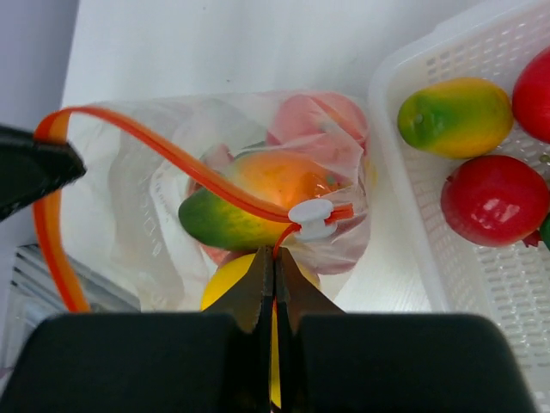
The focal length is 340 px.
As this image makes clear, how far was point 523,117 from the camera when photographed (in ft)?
0.877

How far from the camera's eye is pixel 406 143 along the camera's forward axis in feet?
0.884

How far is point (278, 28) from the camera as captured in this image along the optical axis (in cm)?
40.2

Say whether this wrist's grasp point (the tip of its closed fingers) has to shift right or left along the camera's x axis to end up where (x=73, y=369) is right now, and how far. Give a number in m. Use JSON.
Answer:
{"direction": "left", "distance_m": 0.017}

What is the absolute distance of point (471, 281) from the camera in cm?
32.1

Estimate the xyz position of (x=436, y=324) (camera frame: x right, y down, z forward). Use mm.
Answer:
(15, 11, 33)

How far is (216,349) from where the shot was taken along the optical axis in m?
0.033

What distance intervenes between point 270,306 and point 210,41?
44.2 cm

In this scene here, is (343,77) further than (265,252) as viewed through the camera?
Yes

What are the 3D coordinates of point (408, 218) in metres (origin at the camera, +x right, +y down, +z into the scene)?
(0.101, 0.006, 0.260)

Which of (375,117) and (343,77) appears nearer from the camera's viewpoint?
(375,117)

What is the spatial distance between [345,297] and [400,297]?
6.1cm

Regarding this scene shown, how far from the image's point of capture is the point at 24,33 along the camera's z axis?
20.64 inches

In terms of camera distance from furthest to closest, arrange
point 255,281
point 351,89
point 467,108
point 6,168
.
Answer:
point 351,89 → point 467,108 → point 6,168 → point 255,281

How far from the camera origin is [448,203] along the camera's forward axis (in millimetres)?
289

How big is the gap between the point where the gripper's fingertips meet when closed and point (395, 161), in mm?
158

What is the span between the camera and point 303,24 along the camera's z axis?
390 mm

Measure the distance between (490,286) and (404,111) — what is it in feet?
0.650

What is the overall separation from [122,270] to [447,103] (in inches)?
19.57

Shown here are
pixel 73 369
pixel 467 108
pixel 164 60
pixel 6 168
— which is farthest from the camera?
pixel 164 60

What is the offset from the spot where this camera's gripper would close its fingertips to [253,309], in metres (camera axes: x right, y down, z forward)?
(-0.004, 0.004, -0.069)

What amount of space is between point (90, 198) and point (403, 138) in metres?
0.494

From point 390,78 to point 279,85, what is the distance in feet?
0.572

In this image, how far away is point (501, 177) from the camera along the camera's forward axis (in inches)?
10.31

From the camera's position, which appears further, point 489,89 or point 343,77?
point 343,77

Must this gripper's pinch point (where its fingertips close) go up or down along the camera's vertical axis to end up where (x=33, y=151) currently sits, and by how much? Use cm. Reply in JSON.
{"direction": "up", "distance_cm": 4.1}

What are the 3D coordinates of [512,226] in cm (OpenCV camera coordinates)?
(18.3, 1.3, 26.0)
